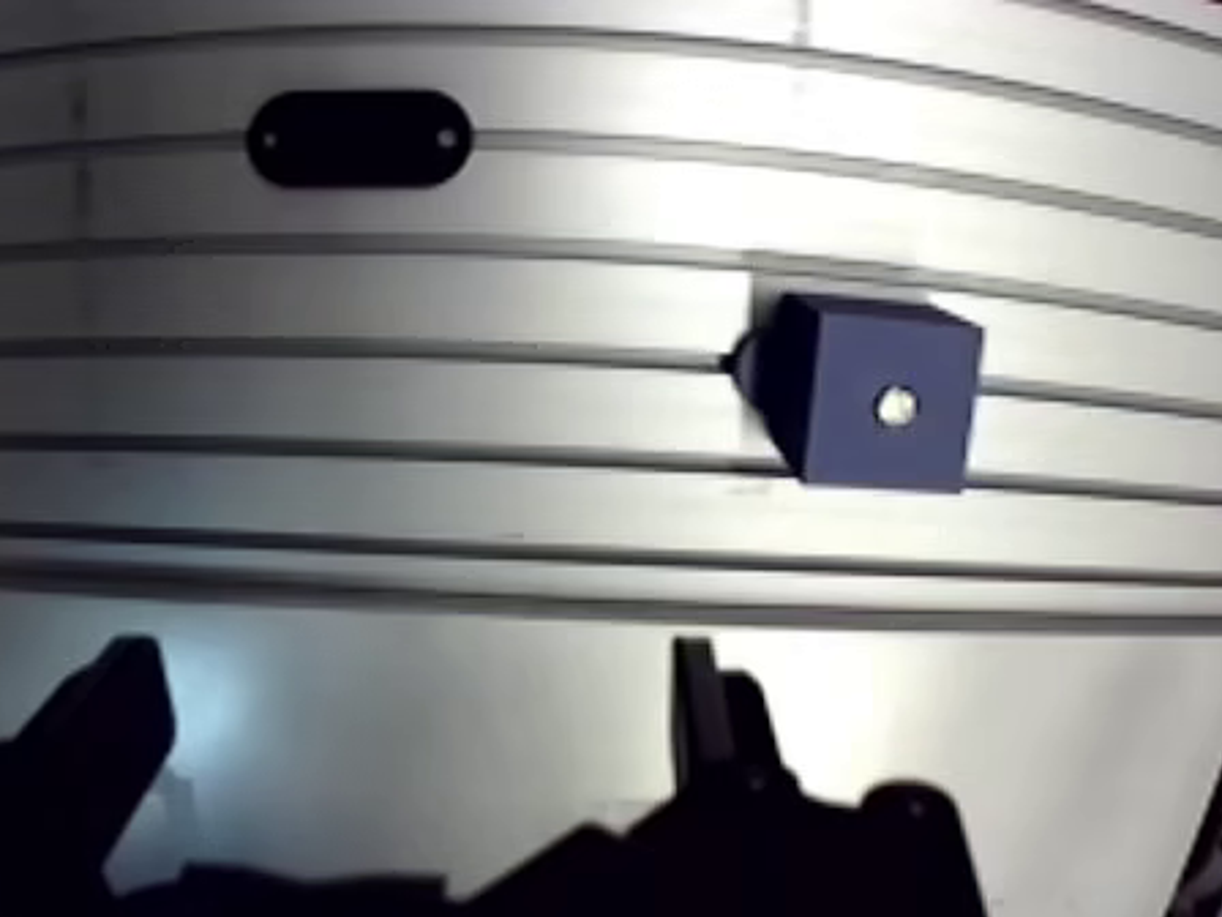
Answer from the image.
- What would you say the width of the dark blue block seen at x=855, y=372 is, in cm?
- The dark blue block seen at x=855, y=372 measures 7.8 cm across.
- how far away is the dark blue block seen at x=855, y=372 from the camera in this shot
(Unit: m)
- From the lens, the dark blue block seen at x=855, y=372 is about 0.422 m away.
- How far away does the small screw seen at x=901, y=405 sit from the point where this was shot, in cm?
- Relative to the camera, the small screw seen at x=901, y=405 sits at a depth of 42.7 cm.
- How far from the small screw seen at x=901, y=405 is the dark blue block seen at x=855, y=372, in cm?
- In the real scene, the dark blue block seen at x=855, y=372 and the small screw seen at x=901, y=405 are separated by 2.5 cm, point to point.
